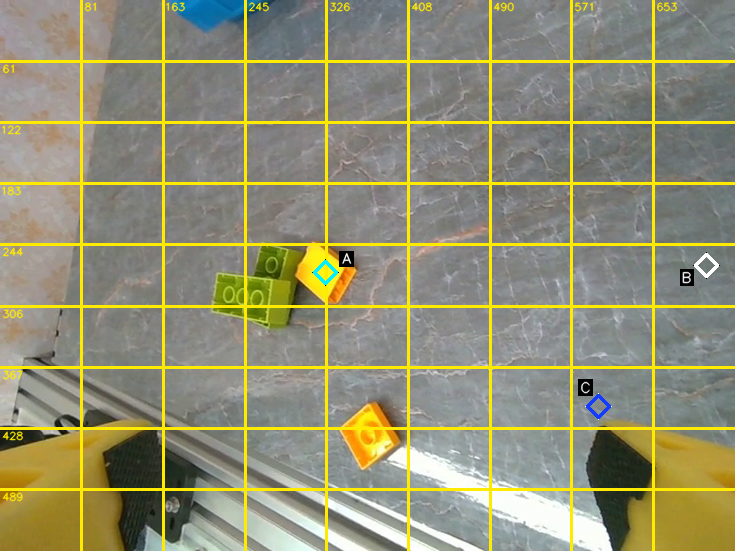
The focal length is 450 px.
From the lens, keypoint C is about nine inches away.
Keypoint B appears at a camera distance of nine inches.
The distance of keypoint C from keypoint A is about eight inches.
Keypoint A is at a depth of thirteen inches.
